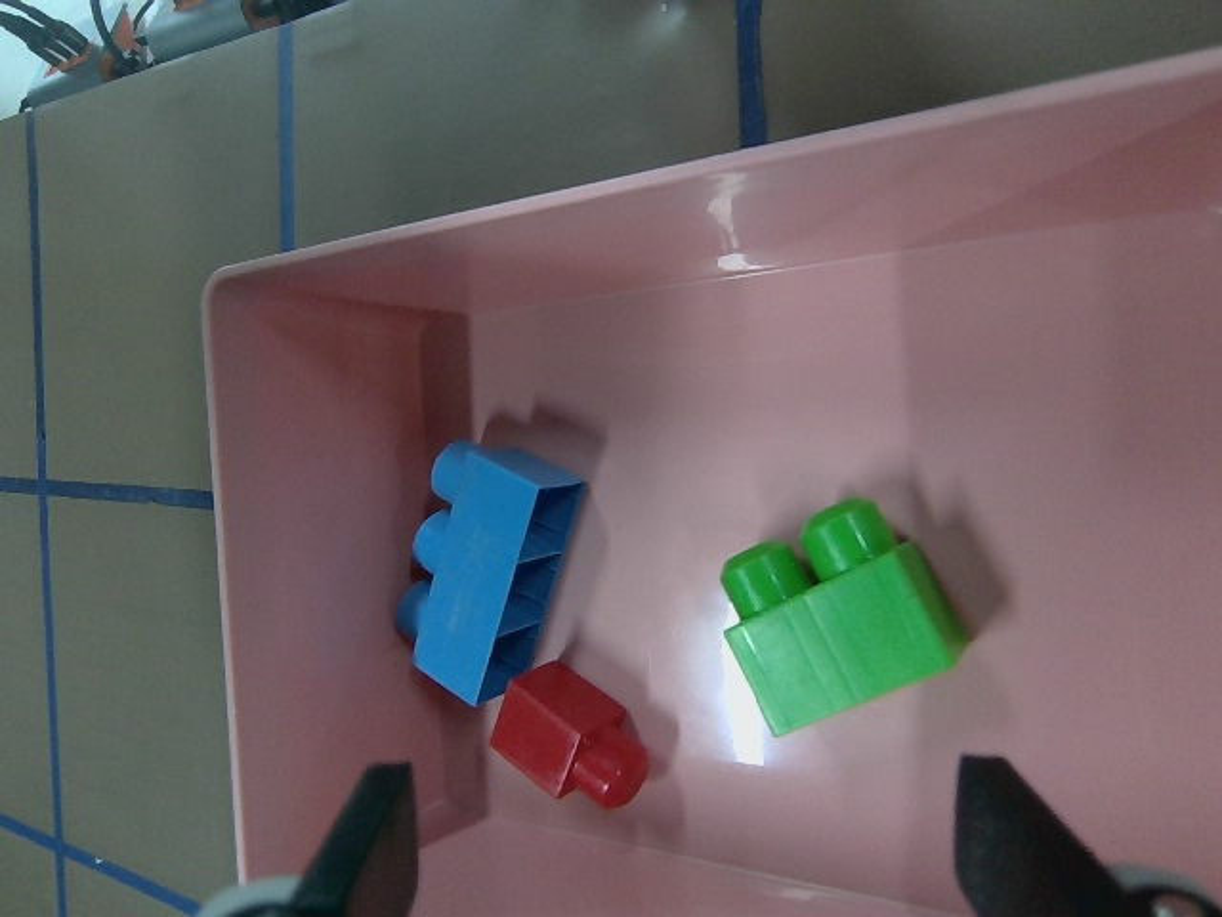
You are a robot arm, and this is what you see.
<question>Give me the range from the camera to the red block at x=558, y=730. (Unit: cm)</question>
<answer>~33.5 cm</answer>
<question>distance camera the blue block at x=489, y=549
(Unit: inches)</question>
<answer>~13.4 in</answer>
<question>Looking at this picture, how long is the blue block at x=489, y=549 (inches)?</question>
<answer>~3.8 in</answer>
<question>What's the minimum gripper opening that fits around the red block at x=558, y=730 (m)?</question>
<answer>~0.042 m</answer>
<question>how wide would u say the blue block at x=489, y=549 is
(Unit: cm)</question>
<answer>~5.9 cm</answer>
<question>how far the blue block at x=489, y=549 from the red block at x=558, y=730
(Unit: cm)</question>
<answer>~7.3 cm</answer>
